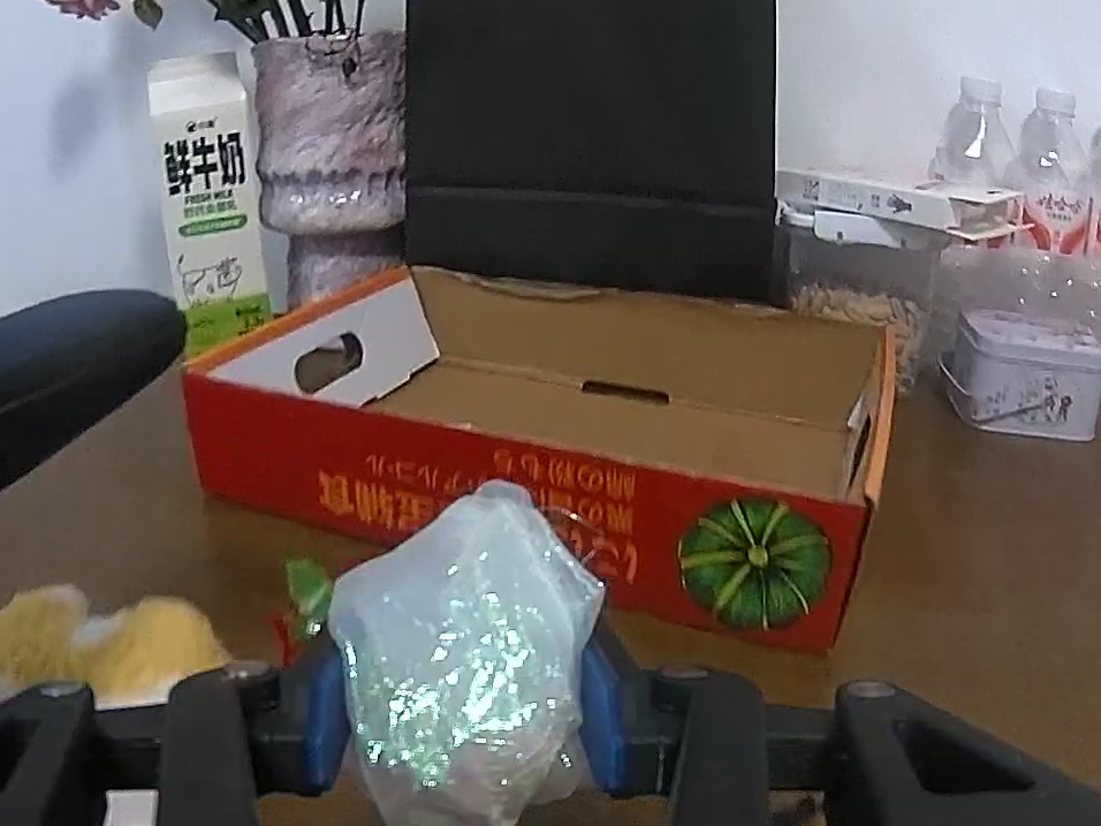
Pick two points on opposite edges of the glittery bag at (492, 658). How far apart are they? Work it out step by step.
True span: about 4.4 cm
Edges: (357, 746), (602, 589)
Apparent span = sqrt((602 - 357)^2 + (746 - 589)^2) = 291 px
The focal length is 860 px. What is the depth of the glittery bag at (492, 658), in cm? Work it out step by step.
Depth = focal length * true span / apparent span = 860 * 4.4 / 291 = 13.0 cm
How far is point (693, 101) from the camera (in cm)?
49.8
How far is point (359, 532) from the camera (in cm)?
40.1
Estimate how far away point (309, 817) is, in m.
0.250
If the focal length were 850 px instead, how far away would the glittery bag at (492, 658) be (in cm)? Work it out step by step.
Depth = focal length * true span / apparent span = 850 * 4.4 / 291 = 12.9 cm
